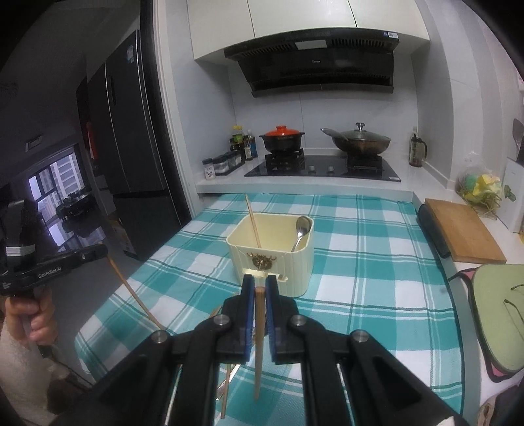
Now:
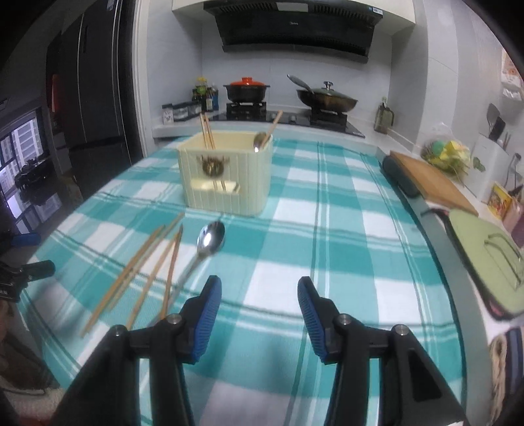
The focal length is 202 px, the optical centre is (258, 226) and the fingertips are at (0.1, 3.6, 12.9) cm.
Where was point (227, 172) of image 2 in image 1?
[275, 267]
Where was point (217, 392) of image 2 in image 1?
out of view
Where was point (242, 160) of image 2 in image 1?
[287, 257]
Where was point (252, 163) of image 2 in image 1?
[297, 257]
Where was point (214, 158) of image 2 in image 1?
[262, 256]
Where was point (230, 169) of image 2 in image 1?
[277, 264]
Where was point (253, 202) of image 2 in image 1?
[298, 285]
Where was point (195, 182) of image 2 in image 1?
[246, 271]
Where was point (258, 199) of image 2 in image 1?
[303, 280]
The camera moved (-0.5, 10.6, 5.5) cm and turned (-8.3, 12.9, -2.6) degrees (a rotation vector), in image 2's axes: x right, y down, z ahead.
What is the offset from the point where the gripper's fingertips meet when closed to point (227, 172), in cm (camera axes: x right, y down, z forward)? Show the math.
Match in image 1: (275, 267)
Lens distortion: small
With the camera's turn undone = (275, 267) rotated by (8.3, -12.9, 2.6) degrees = (228, 237)
Disparity in y = 237 - 172 = 65 px
Pixels from centre = 237 - 226 = 11 px
Depth = (focal length × move down - pixels from centre × move ahead) / disparity = (202 × 10.6 - 11 × 5.5) / 65 = (2141.2 - 60.5) / 65 = 2080.7 / 65 = 32.0 cm
Right of the camera ≈ -5.0 cm
Down from the camera ≈ -8.8 cm
Offset = (right, down, depth) - fingertips = (-5.0, -8.8, 32.0) - (0.1, 3.6, 12.9) = (-5.1, -12.4, 19.1) cm
Between the fingers? no
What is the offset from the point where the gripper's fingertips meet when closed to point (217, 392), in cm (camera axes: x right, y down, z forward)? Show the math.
Match in image 1: out of view, so can't triangulate
Estimated depth ≈ 14.4 cm
Right of the camera ≈ -3.9 cm
Down from the camera ≈ 16.2 cm
Offset = (right, down, depth) - fingertips = (-3.9, 16.2, 14.4) - (0.1, 3.6, 12.9) = (-4.0, 12.6, 1.5) cm
Between the fingers? no
